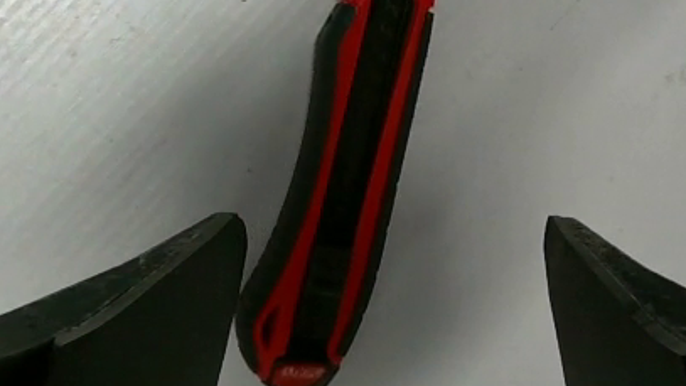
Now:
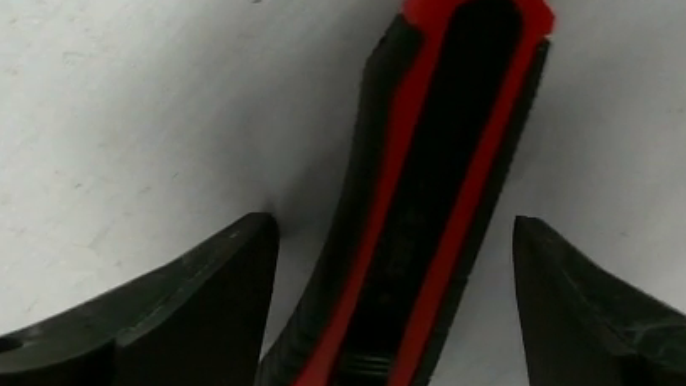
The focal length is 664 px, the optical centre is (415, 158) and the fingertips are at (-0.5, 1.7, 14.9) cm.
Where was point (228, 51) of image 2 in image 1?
[224, 34]
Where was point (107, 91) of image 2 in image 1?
[138, 66]
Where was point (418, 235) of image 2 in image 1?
[359, 157]
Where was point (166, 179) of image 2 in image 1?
[176, 132]
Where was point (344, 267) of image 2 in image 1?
[311, 183]
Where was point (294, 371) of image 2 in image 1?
[277, 271]
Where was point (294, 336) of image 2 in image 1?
[276, 242]
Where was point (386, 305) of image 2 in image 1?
[341, 216]
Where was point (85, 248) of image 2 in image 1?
[112, 192]
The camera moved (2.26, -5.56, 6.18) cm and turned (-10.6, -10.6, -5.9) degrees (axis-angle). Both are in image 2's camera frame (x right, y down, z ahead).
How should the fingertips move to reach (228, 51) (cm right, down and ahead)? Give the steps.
Match in image 1: (224, 34)
Lens distortion: small
Without the rotation = (224, 34) rotated by (10.6, 10.6, 5.9) degrees = (365, -106)
Parallax in y = -106 − 51 = -157 px
Pixels from centre = -106 − 158 = -264 px
Depth = (focal length × move down − pixels from centre × move ahead) / parallax = (664 × (-5.56) − (-264) × 6.18) / (-157) = (-3691.84 − (-1631.52)) / (-157) = -2060.32 / (-157) = 13.1 cm
Right of the camera = (x − centre x) × depth / focal length = (228 − 415) × 13.1 / 664 = -3.7 cm
Down from the camera = (y − centre y) × depth / focal length = (51 − 158) × 13.1 / 664 = -2.1 cm
From the fingertips = (right, down, depth) − fingertips = (-3.7, -2.1, 13.1) − (-0.5, 1.7, 14.9) = (-3.2, -3.8, -1.8) cm
Between the fingers? no
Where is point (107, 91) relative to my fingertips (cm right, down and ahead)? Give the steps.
Match in image 1: (138, 66)
Lens distortion: small
Without the rotation = (138, 66) rotated by (10.6, 10.6, 5.9) degrees = (281, -77)
Parallax in x = 281 − 107 = 174 px
Pixels from centre = 281 − 415 = -134 px
Depth = (focal length × move right − pixels from centre × move ahead) / parallax = (664 × 2.26 − (-134) × 6.18) / 174 = (1500.64 − (-828.12)) / 174 = 2328.76 / 174 = 13.4 cm
Right of the camera = (x − centre x) × depth / focal length = (107 − 415) × 13.4 / 664 = -6.2 cm
Down from the camera = (y − centre y) × depth / focal length = (91 − 158) × 13.4 / 664 = -1.4 cm
From the fingertips = (right, down, depth) − fingertips = (-6.2, -1.4, 13.4) − (-0.5, 1.7, 14.9) = (-5.7, -3.1, -1.5) cm
Between the fingers? no
